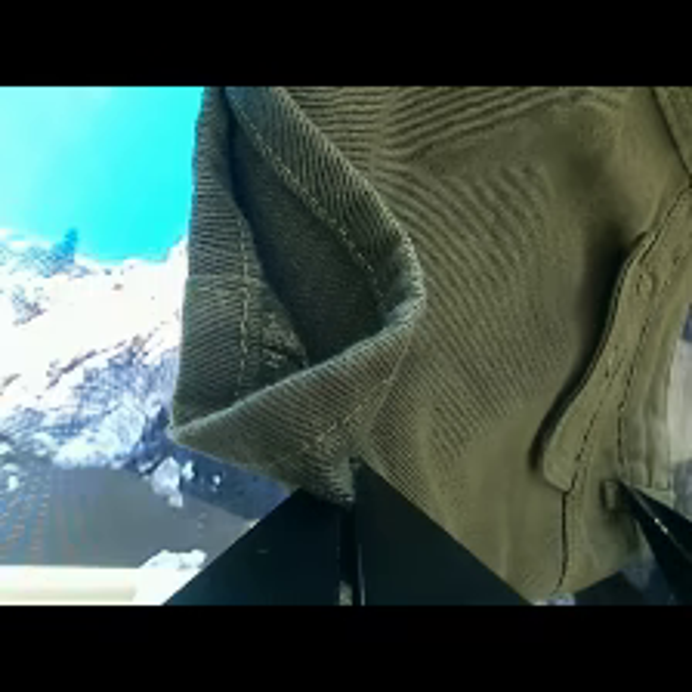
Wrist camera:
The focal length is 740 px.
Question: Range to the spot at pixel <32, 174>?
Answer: Close to 19.3 centimeters.

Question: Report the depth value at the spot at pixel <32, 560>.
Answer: Depth: 21.0 centimeters.

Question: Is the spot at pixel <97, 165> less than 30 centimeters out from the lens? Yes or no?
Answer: Yes.

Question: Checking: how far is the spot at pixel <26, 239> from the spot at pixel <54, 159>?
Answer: ~2.3 centimeters

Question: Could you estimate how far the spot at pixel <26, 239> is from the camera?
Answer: Its depth is about 19.7 centimeters.

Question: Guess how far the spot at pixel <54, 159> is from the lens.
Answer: Maybe 19.6 centimeters.

